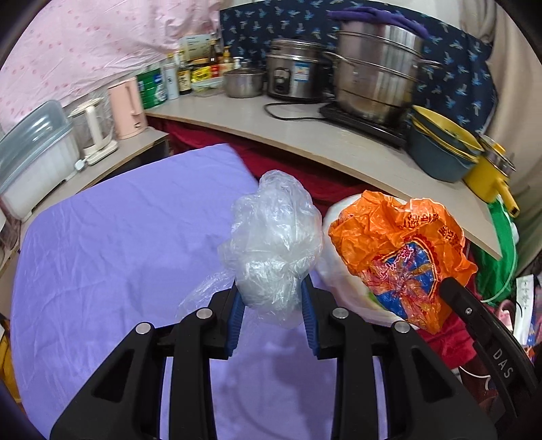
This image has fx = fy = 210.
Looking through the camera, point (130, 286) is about 243 mm away.
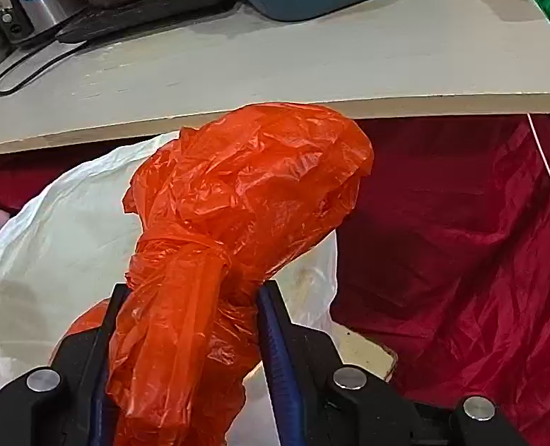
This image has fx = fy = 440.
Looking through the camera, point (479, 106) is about 265 mm away.
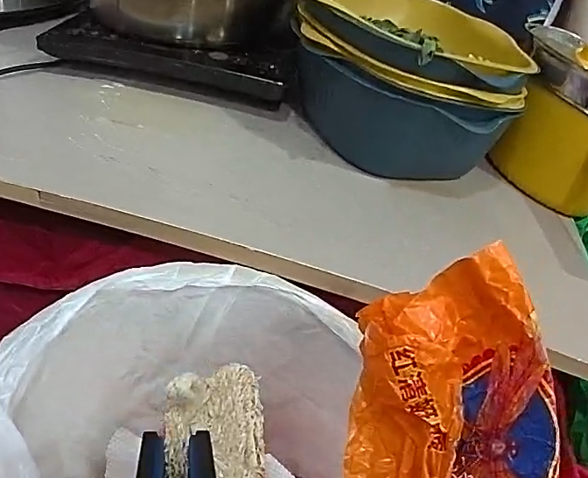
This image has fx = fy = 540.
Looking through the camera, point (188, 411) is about 165 mm away.
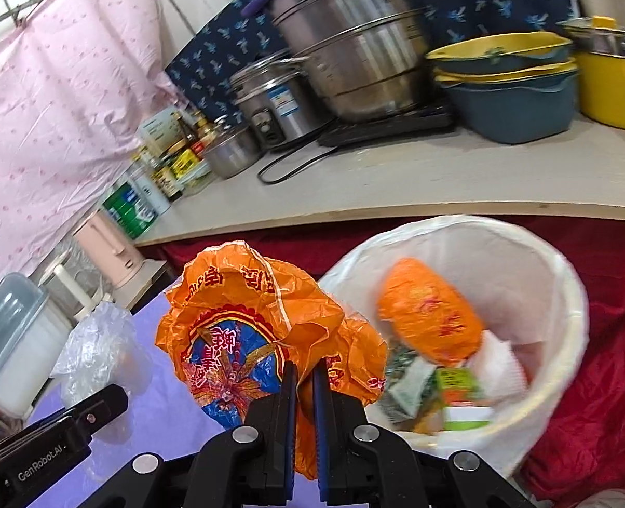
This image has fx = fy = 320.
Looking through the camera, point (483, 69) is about 313 mm away.
